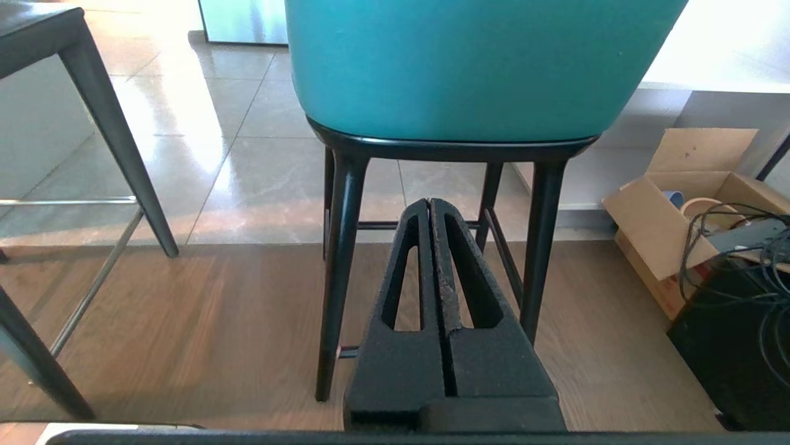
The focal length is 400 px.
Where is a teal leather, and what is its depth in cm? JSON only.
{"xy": [434, 70], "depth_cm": 34.9}
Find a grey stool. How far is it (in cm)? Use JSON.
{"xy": [45, 31], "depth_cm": 57.9}
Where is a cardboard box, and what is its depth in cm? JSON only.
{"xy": [695, 161], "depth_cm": 102.4}
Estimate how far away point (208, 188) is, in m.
1.24
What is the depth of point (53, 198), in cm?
114.6
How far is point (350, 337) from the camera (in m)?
0.87
